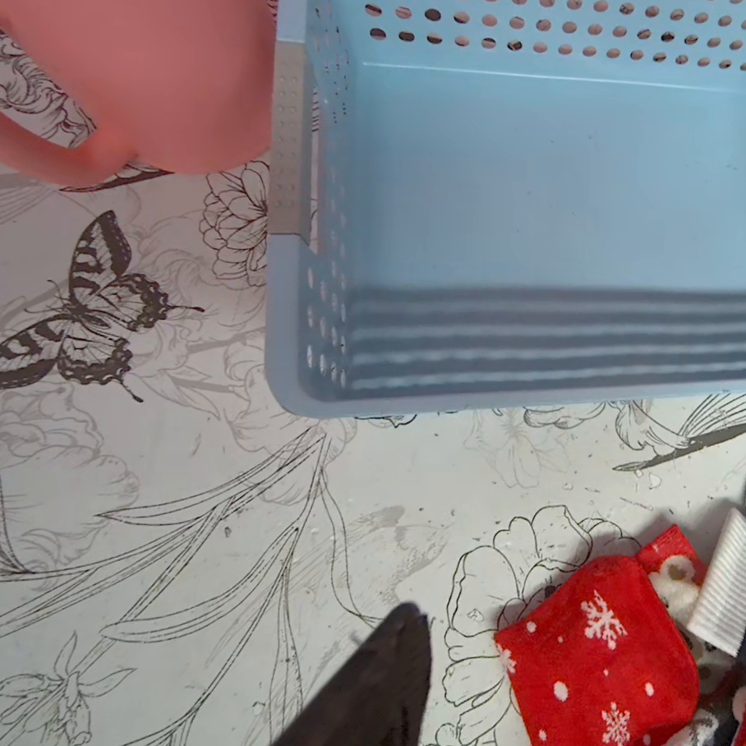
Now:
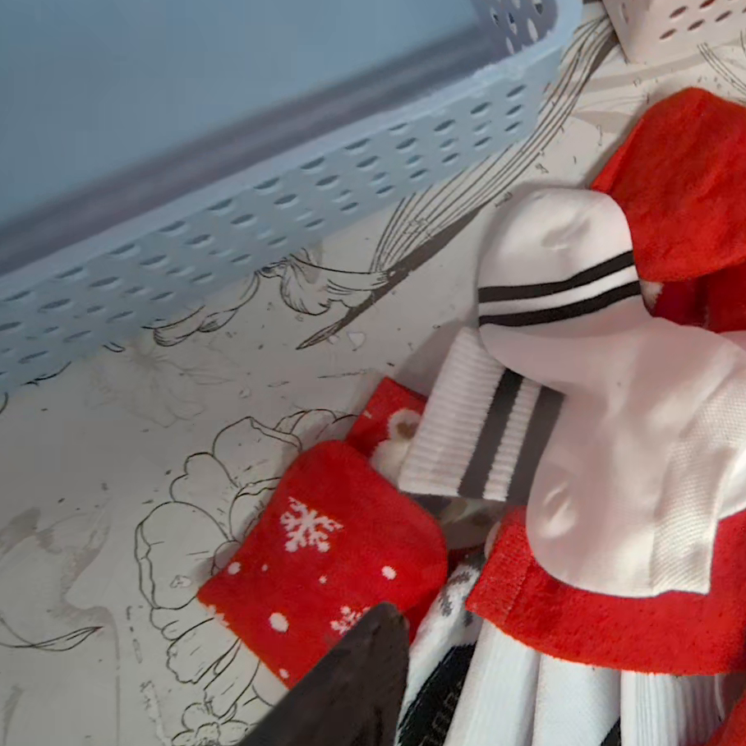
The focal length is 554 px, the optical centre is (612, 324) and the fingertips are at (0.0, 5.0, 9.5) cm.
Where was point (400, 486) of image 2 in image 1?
[688, 625]
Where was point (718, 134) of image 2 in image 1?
out of view
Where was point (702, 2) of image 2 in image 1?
out of view
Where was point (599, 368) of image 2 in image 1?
out of view
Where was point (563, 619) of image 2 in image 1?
out of view
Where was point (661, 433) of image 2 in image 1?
out of view
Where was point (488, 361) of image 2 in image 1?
out of view
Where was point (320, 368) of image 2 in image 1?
[623, 491]
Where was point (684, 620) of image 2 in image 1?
out of view
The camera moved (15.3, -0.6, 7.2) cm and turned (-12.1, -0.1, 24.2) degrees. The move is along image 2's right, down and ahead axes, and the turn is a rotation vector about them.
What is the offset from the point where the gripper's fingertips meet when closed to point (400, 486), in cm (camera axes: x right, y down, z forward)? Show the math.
In image 1: (688, 625)
Lens distortion: small
With the camera's turn undone = (688, 625) rotated by (12.1, 0.1, -24.2) degrees = (768, 439)
Disparity in x = 768 - 400 = 368 px
Pixels from centre = 768 - 612 = 156 px
Depth = (focal length * move right - pixels from centre * move ahead) / disparity = (554 * 15.3 - 156 * 7.2) / 368 = (8476.2 - 1123.2) / 368 = 7353 / 368 = 20.0 cm
Right of the camera ≈ -7.6 cm
Down from the camera ≈ 5.5 cm
Offset = (right, down, depth) - fingertips = (-7.6, 5.5, 20.0) - (0.0, 5.0, 9.5) = (-7.6, 0.5, 10.5) cm
Would the fingertips close on that exact spot? no
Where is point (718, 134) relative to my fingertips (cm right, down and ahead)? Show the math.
In image 1: out of view, so can't triangulate
Depth by eye ≈ 24.0 cm
Right of the camera ≈ 4.6 cm
Down from the camera ≈ -7.7 cm
Offset = (right, down, depth) - fingertips = (4.6, -7.7, 24.0) - (0.0, 5.0, 9.5) = (4.6, -12.7, 14.5) cm
Would the fingertips close on that exact spot? no
